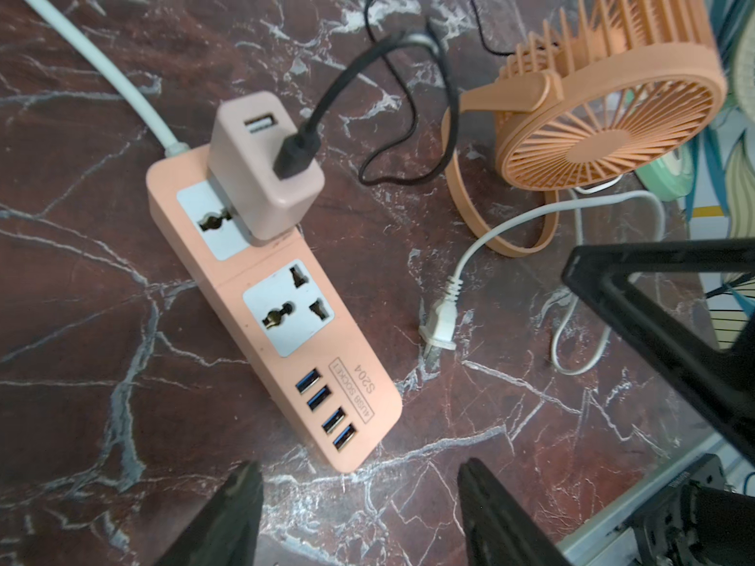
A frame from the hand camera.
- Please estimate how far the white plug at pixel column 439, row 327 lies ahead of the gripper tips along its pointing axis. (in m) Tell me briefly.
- The white plug at pixel column 439, row 327: 0.109 m.
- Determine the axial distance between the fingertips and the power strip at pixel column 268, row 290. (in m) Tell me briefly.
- Approx. 0.073 m.
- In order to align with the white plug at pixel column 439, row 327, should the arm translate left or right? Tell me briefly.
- Right!
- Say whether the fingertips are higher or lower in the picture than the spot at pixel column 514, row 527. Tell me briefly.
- The fingertips are higher in the picture.
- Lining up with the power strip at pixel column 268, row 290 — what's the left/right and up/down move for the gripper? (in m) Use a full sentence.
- The move is 0.042 m to the left and 0.018 m up.
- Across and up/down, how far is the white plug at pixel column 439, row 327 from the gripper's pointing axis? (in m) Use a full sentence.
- The gripper should go 0.050 m to the right and 0.024 m down.
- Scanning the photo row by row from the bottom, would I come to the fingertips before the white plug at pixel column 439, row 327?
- Yes.
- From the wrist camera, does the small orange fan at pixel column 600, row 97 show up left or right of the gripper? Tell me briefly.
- Looks like right.
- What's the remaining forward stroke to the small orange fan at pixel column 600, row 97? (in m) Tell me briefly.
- 0.153 m from the fingertips.
